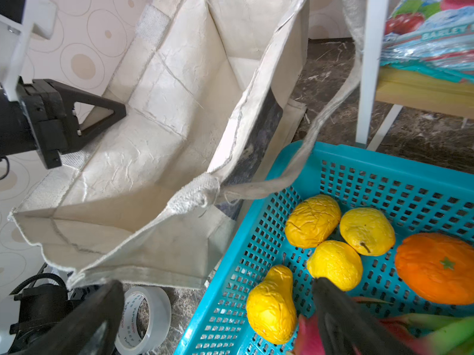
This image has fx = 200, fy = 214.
Splitting the picture with one vertical line so the orange round fruit seen at (446, 271) and the yellow fruit seen at (270, 308) land on different sides, which side gets the orange round fruit seen at (446, 271): right or left?
Answer: Right.
If a robot told to pick up whichever of the yellow fruit seen at (270, 308) or the orange round fruit seen at (446, 271) is on the right grabbed the wrong one, which did it grab?
Answer: The yellow fruit.
